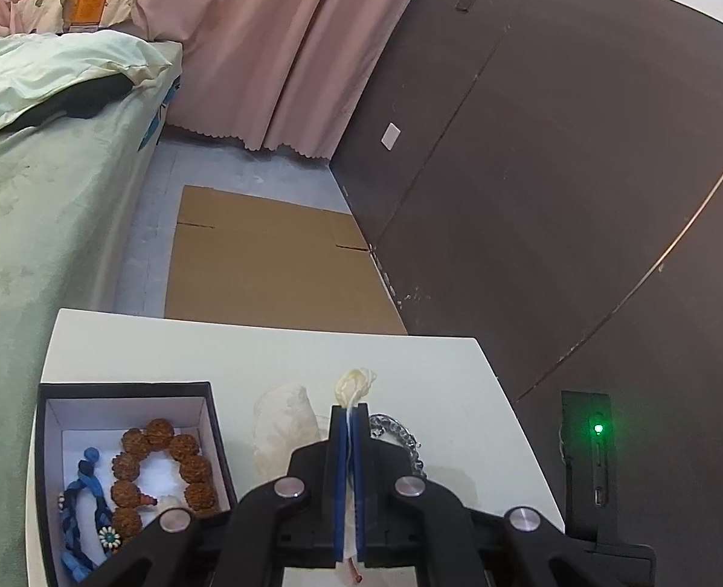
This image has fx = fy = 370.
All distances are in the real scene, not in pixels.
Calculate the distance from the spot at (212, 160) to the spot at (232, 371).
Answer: Roughly 140.9 cm.
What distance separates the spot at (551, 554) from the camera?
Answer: Its depth is about 5.2 cm.
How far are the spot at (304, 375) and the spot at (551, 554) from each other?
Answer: About 26.9 cm, straight-line.
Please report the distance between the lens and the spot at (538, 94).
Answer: I'd say 76.3 cm.
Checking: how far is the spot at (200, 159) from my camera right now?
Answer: Approximately 138.8 cm.
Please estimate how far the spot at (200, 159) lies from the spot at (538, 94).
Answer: My estimate is 127.9 cm.
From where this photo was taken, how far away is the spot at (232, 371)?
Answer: Depth: 27.7 cm.
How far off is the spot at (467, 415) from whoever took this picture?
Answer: 35.1 cm.
